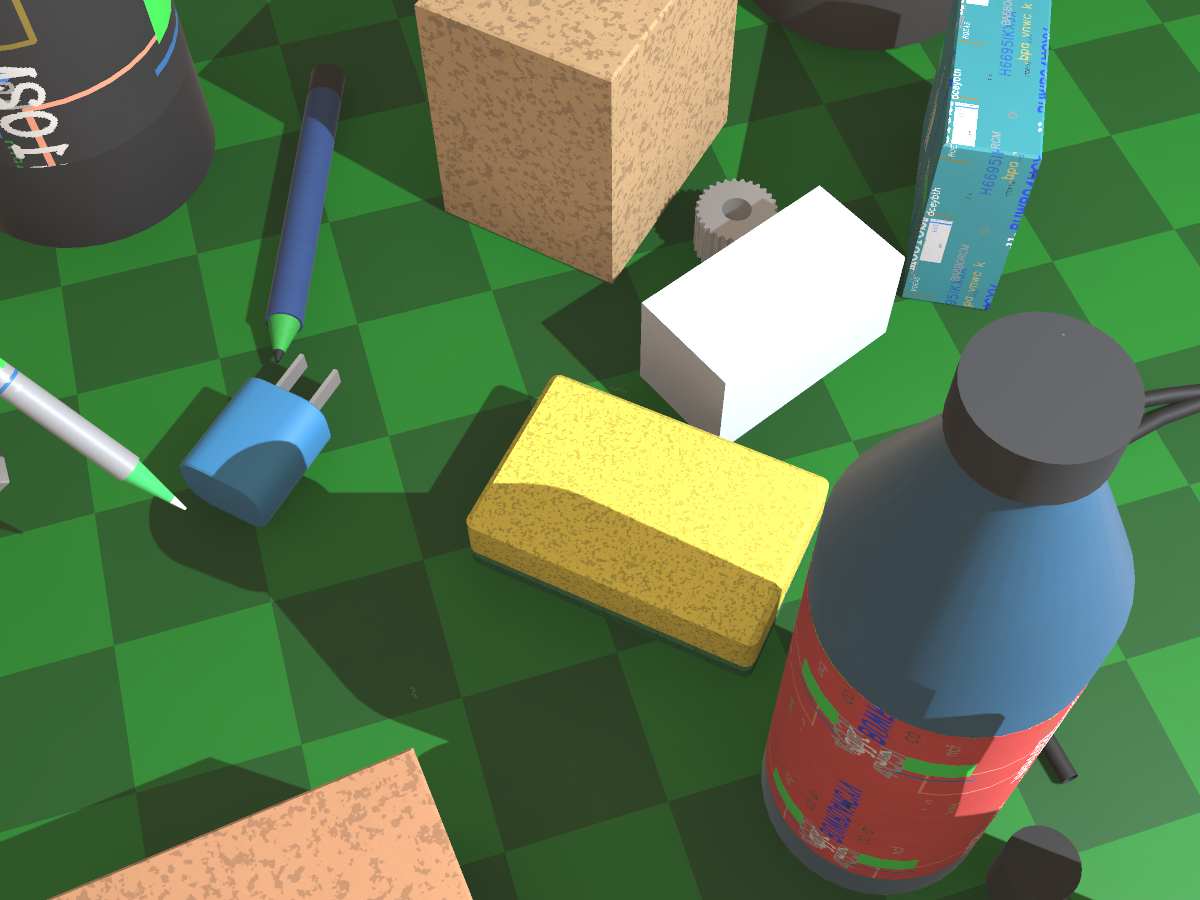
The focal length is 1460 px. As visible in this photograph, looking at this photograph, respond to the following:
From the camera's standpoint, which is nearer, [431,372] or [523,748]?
[523,748]

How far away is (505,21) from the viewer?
0.425 m

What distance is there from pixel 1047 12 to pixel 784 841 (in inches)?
10.43

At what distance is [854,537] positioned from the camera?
0.904ft

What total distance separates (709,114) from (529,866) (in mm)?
263

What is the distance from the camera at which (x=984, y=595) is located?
25.7 cm

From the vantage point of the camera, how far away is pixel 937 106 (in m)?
0.472

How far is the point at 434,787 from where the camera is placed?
0.400 m

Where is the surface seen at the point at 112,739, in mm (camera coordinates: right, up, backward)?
(-137, -81, -408)

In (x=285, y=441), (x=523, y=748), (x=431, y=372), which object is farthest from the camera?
(x=431, y=372)

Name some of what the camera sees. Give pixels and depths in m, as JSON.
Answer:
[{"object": "marker", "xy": [304, 208], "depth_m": 0.495}, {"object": "sponge", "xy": [648, 523], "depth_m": 0.415}]

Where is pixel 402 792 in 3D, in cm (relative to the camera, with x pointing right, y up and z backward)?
(-4.5, -7.7, -33.0)

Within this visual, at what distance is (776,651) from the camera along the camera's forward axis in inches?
16.56

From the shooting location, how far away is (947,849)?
1.162 ft

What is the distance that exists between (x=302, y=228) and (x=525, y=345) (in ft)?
0.284

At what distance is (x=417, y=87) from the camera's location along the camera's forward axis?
54.1 centimetres

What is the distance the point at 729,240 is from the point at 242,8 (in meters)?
0.225

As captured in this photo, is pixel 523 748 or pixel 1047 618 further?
pixel 523 748
